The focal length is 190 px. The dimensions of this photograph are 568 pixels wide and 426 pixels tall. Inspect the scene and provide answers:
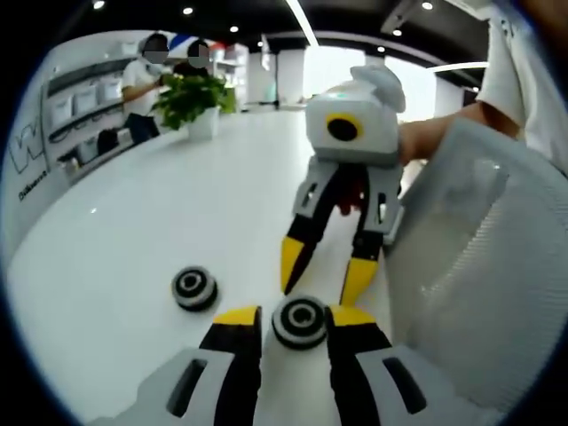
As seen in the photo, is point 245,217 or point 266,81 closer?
point 245,217

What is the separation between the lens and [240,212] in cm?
25.6

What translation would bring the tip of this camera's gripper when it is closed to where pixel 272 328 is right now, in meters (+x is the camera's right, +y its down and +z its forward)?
(-0.018, 0.028, 0.015)

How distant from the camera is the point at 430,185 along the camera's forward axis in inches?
7.01

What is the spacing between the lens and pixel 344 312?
9.1 centimetres

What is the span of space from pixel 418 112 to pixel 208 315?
18.383 feet

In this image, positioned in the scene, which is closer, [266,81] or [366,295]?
[366,295]

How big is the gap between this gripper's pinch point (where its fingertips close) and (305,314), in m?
0.015

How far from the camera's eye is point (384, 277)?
6.70 inches

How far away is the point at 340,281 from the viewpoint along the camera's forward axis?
0.168 meters

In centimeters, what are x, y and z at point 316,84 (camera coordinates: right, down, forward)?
(67.6, -341.6, 391.8)

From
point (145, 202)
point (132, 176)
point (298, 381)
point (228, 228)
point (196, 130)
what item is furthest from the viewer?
point (196, 130)

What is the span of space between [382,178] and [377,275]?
9.7cm

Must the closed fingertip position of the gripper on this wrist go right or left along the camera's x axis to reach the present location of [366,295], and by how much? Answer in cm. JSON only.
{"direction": "right", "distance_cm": 6.7}

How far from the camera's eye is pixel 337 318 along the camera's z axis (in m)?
0.088

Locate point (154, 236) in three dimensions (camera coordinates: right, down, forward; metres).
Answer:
(-0.183, 0.024, 0.208)

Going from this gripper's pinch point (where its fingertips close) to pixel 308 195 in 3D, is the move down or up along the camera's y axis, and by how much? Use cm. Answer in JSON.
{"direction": "up", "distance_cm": 7.9}

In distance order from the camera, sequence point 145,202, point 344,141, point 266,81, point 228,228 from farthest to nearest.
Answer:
point 266,81 → point 145,202 → point 228,228 → point 344,141

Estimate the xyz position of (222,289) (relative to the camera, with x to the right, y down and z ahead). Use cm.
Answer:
(-6.2, 6.5, 15.7)

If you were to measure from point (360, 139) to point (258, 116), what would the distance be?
1366 mm

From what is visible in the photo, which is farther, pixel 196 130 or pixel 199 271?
pixel 196 130

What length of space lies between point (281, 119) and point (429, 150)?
1.094 m

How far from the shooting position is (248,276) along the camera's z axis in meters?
0.171

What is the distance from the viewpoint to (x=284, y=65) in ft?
12.387

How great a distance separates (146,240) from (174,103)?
60.9 centimetres

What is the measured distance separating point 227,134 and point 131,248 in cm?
67.0

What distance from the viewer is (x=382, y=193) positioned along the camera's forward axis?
0.452 feet
